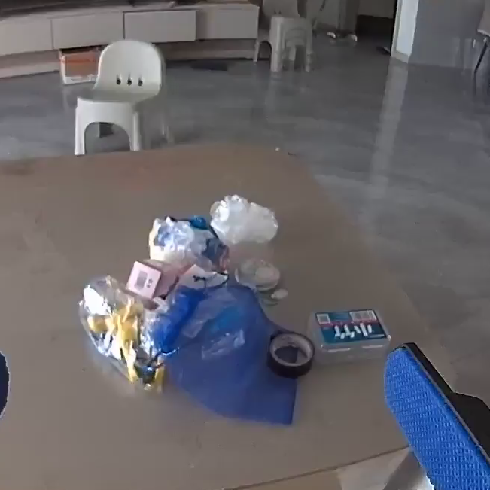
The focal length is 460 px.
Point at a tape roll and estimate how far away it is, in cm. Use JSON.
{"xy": [289, 354], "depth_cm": 45.6}
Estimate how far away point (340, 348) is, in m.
0.455
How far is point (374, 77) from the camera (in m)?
3.029
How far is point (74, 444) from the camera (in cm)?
37.0
